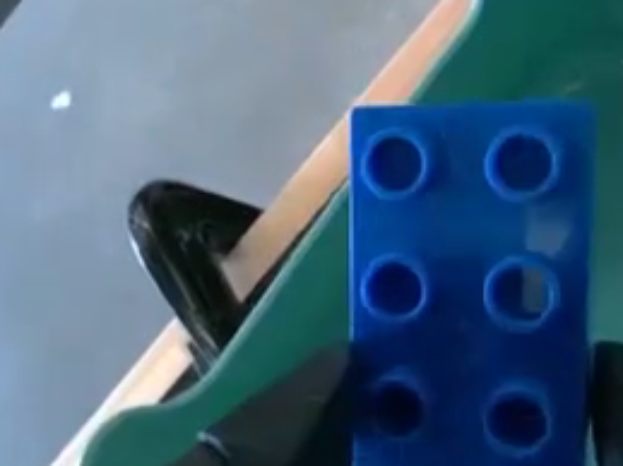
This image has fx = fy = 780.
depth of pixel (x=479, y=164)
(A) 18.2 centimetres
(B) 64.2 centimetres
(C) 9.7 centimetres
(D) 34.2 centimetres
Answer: C
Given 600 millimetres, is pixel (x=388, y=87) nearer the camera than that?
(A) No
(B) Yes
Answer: B
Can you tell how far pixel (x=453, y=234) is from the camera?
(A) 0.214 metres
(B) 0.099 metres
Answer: B
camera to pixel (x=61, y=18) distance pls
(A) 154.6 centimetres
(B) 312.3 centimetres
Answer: A
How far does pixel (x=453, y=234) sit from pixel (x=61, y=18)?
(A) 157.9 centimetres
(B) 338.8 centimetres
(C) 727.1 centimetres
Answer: A
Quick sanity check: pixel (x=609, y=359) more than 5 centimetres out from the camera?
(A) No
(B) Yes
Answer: B
